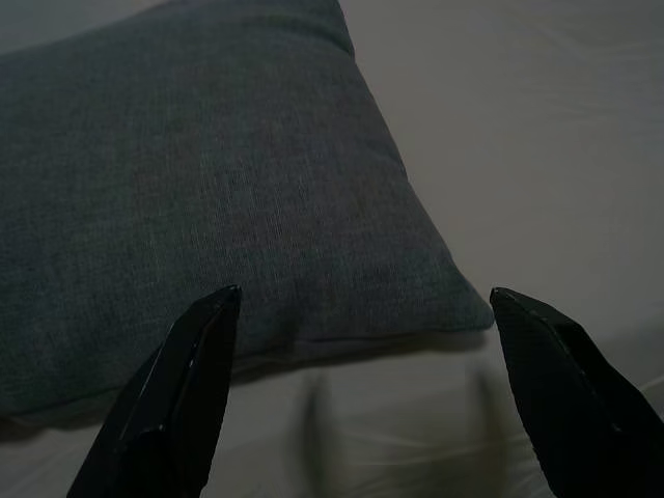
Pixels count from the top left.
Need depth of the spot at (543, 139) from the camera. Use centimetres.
28.2 centimetres.
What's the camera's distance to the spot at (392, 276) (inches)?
6.6 inches.
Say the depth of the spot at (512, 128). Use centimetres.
29.9 centimetres.
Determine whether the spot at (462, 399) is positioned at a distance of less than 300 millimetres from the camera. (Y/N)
Y.
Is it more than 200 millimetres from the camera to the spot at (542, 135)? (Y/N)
Y.
